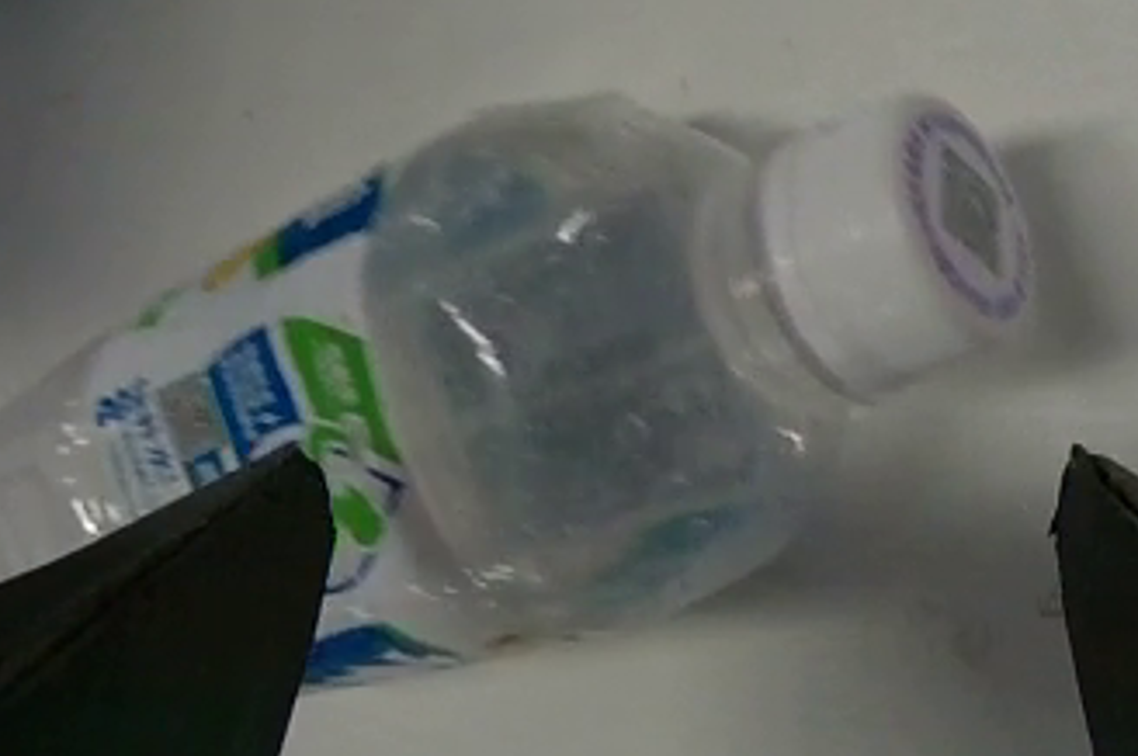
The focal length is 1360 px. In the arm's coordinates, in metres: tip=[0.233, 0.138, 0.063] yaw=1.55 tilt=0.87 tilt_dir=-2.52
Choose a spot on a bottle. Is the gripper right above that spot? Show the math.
Bottle: at (567, 351)
Going straight down, the gripper lands at: (782, 448)
Error right in the image ≈ -0.018 m
Error up in the image ≈ 0.013 m
Image right, in the arm's axes = (cos(yaw), sin(yaw)) = (cos(1.55), sin(1.55)) = (0.021, 1.000)
Image up, in the arm's axes = (-sin(yaw), cos(yaw)) = (-1.000, 0.021)
Move = error right × image right + error up × image up = -0.018 × (0.021, 1.000) + 0.013 × (-1.000, 0.021) = (-0.013, -0.018) m
New position = tip + move = (0.233, 0.138) + (-0.013, -0.018) = (0.220, 0.120) m
Length of the move = √((-0.013)² + (-0.018)²) = 0.022 m
Lined up (within 0.02 m)? 0.022 ≥ 0.02, so no
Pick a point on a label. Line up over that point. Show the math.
Label: at (244, 365)
Going straight down, the gripper lands at: (782, 448)
Error right in the image ≈ -0.060 m
Error up in the image ≈ 0.008 m
Image right, in the arm's axes = (cos(yaw), sin(yaw)) = (cos(1.55), sin(1.55)) = (0.021, 1.000)
Image up, in the arm's axes = (-sin(yaw), cos(yaw)) = (-1.000, 0.021)
Move = error right × image right + error up × image up = -0.060 × (0.021, 1.000) + 0.008 × (-1.000, 0.021) = (-0.009, -0.060) m
New position = tip + move = (0.233, 0.138) + (-0.009, -0.060) = (0.224, 0.078) m
Length of the move = √((-0.009)² + (-0.060)²) = 0.061 m
Lined up to begin with (within 0.02 m)? 0.061 ≥ 0.02, so no
